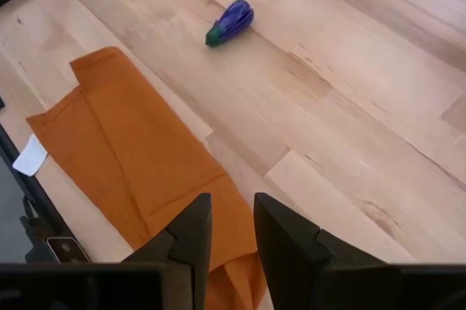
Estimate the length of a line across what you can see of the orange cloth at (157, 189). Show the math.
Real size ≈ 13.1 cm
Edge pixels: (115, 226), (205, 149)
Size in the image = √((205 - 115)² + (226 - 149)²) = 118 px
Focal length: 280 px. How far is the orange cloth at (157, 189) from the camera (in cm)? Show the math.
Distance from the camera = focal length · real size / size in the image = 280 · 13.1 / 118 = 31.1 cm
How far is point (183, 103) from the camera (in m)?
0.35
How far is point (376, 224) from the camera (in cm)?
27.7
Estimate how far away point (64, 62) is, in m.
0.40
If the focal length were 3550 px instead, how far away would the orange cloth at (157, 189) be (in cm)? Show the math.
Distance from the camera = focal length · real size / size in the image = 3550 · 13.1 / 118 = 394.1 cm
